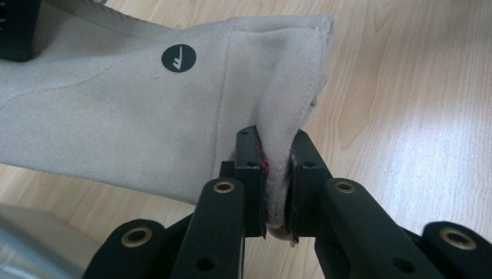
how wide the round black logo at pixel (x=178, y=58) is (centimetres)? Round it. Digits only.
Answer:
2
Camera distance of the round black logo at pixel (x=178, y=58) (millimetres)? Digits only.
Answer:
147
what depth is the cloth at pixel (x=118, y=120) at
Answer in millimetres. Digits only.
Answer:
128
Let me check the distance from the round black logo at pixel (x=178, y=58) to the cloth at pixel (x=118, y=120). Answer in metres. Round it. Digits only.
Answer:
0.05
